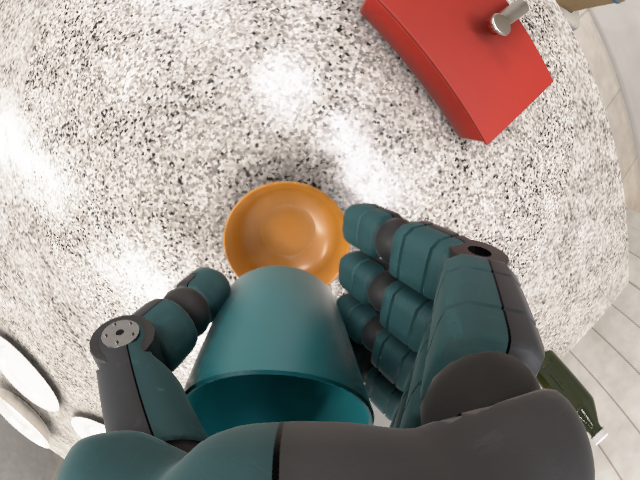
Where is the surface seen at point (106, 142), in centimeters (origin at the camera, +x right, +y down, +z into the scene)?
(-24.1, -11.0, 25.2)

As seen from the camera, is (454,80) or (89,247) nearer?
(454,80)

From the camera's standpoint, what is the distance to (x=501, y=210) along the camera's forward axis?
1.053 ft

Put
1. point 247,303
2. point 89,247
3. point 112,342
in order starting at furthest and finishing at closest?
point 89,247
point 247,303
point 112,342

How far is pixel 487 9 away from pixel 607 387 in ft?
5.781

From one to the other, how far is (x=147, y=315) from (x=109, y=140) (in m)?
0.258

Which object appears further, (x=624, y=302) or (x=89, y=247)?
(x=624, y=302)

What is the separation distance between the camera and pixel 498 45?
0.196m

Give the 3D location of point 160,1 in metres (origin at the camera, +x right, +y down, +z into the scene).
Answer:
(-0.170, -0.254, 0.200)

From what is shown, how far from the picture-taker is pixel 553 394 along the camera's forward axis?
0.031 metres

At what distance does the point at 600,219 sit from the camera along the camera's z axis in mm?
344

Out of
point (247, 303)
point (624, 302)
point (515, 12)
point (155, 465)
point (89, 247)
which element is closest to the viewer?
point (155, 465)

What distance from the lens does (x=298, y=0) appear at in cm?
21.8

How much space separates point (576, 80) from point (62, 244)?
0.766 meters

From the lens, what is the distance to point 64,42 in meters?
0.193

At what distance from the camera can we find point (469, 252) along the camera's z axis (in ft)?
0.312

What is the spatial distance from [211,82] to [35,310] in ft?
1.626

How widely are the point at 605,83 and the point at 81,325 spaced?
260.6 centimetres

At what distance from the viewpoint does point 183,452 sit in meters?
0.042

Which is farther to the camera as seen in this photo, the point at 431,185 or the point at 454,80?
the point at 431,185

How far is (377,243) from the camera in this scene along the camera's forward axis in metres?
0.132

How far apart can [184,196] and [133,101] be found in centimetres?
12.4

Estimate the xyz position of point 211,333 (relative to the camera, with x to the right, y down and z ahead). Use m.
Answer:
(-0.052, 0.045, 0.128)
